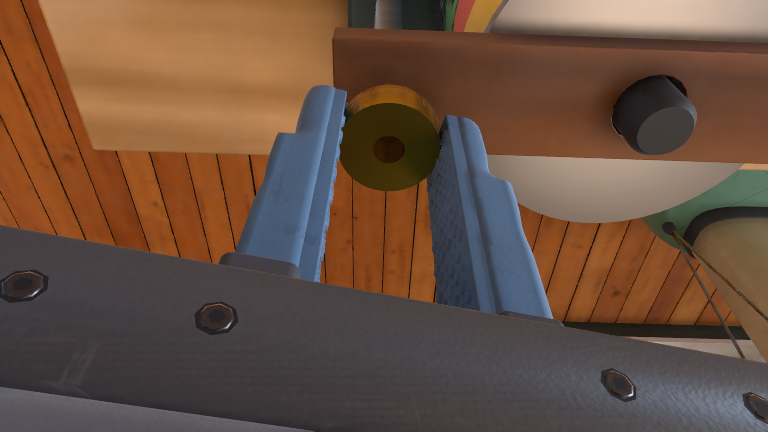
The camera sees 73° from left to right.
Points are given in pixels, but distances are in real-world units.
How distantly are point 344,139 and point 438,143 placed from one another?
0.025 meters

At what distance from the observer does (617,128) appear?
0.550 feet

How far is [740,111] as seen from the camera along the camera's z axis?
165 millimetres

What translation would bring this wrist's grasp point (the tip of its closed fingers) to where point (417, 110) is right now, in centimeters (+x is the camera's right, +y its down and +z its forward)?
(0.7, -0.3, -1.6)

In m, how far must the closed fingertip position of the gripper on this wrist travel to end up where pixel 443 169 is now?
0.026

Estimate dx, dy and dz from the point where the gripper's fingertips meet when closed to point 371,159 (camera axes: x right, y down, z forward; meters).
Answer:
(-0.005, 0.009, -0.007)

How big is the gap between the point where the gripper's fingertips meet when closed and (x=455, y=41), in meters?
0.034

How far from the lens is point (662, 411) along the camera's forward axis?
0.064 metres

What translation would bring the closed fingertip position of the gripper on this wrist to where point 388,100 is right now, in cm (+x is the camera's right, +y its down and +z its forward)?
(0.0, -0.6, -1.6)

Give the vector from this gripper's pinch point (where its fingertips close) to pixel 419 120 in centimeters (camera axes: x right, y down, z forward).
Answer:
(0.8, -0.1, -1.5)

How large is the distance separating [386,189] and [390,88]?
2.9cm

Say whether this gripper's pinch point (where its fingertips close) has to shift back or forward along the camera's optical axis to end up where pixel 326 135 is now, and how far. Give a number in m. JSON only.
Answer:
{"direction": "back", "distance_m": 0.029}

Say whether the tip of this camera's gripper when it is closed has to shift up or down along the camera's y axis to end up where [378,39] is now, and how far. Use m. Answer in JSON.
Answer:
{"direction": "up", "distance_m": 0.027}

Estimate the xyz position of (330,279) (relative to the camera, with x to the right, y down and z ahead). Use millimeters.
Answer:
(-169, 200, 1635)

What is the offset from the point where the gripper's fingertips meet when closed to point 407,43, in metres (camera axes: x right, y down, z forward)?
(0.006, -0.026, 0.002)

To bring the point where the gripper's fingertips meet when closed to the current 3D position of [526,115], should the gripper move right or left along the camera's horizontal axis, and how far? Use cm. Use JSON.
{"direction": "right", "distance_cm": 4.4}

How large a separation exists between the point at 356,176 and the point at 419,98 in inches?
1.10

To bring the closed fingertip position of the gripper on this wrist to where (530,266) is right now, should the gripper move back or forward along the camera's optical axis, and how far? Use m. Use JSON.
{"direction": "back", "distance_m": 0.050}

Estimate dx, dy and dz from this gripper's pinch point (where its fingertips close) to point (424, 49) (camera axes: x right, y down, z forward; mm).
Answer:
(11, -25, 3)

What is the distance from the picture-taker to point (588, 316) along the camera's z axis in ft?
5.671
